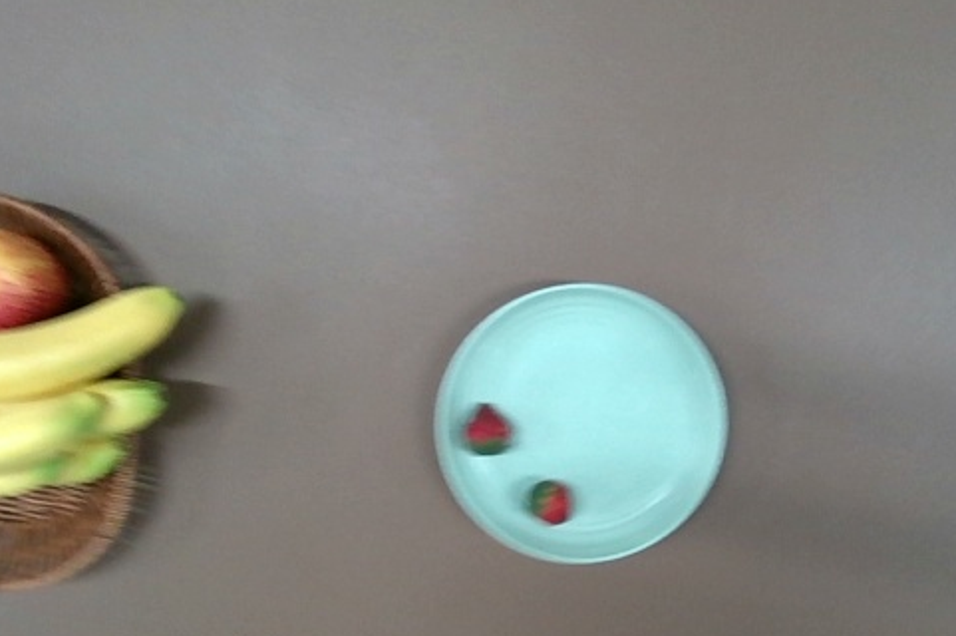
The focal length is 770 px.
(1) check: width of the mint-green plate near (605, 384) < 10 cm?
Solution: no
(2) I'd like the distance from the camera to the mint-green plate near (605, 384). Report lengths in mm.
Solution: The mint-green plate near (605, 384) sits 553 mm from the camera.
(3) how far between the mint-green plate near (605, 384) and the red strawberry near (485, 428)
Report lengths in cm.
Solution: The distance separating the mint-green plate near (605, 384) and the red strawberry near (485, 428) is roughly 9.1 cm.
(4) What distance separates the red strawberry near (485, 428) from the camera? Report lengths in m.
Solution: The red strawberry near (485, 428) is at a depth of 0.537 m.
